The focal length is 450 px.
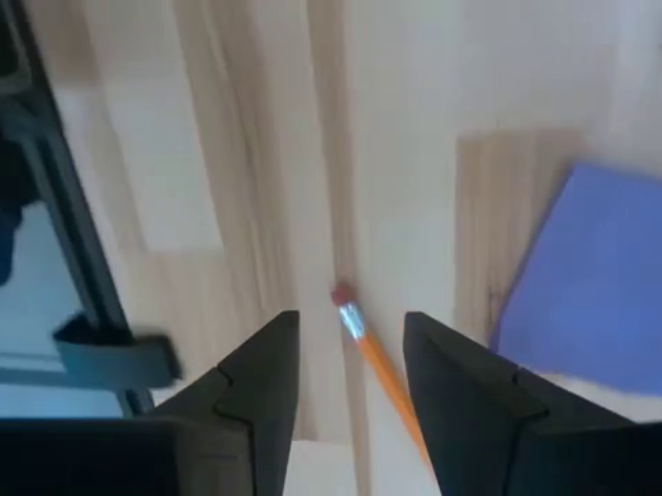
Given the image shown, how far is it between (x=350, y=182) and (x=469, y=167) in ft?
0.129

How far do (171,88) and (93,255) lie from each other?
0.269 feet

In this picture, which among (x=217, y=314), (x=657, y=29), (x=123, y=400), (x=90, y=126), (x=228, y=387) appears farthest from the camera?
(x=123, y=400)

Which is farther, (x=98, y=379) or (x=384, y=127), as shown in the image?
(x=98, y=379)

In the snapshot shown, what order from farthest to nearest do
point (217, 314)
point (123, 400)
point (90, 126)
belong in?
1. point (123, 400)
2. point (217, 314)
3. point (90, 126)

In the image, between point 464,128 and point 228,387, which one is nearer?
point 228,387

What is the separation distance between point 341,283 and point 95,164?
105 millimetres

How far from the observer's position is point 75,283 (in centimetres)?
19.4

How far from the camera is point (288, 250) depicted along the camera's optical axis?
0.561 ft

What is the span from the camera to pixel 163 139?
0.161 metres

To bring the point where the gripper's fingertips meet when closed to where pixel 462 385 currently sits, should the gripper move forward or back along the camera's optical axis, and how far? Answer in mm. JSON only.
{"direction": "back", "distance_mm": 34}

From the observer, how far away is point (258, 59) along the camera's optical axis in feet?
0.474

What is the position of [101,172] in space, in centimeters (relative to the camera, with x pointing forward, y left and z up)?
(17.0, 8.9, 2.9)

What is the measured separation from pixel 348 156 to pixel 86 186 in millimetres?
105

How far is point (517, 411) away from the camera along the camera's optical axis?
0.062 meters

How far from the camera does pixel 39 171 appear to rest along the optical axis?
0.569 feet

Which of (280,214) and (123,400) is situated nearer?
(280,214)

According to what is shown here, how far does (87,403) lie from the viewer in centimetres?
22.5

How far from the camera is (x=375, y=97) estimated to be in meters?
0.144

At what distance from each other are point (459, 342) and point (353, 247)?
0.082 metres

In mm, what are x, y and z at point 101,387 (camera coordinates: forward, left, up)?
(208, 110, -67)

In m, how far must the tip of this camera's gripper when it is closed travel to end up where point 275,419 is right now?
0.041

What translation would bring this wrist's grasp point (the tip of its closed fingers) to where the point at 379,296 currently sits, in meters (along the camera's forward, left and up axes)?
(0.064, -0.013, 0.000)

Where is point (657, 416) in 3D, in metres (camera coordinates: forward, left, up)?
(0.175, -0.124, -0.065)

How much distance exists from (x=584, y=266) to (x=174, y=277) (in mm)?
153

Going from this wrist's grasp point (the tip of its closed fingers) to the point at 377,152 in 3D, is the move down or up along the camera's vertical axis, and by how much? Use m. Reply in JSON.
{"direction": "up", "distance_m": 0.051}

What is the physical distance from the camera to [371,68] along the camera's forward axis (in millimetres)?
141
